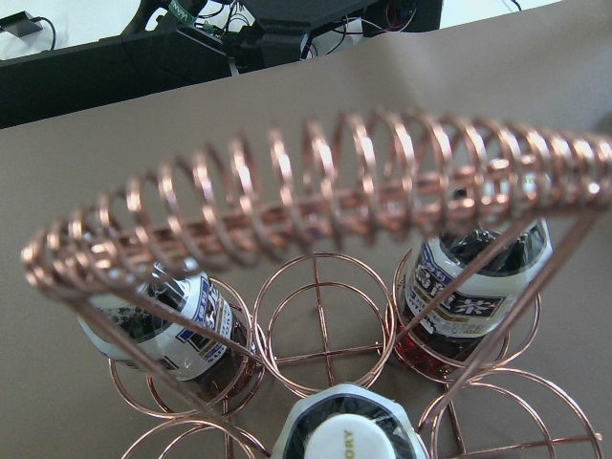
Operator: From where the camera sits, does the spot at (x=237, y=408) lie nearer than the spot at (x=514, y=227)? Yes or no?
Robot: No.
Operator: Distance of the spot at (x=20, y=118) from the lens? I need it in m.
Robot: 0.538
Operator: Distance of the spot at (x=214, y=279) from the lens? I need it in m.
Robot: 0.369
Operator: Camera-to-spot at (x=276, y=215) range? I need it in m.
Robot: 0.071
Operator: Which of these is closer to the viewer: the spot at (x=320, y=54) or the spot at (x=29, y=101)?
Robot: spot at (x=29, y=101)
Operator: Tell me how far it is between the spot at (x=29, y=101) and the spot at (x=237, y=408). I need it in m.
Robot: 0.437
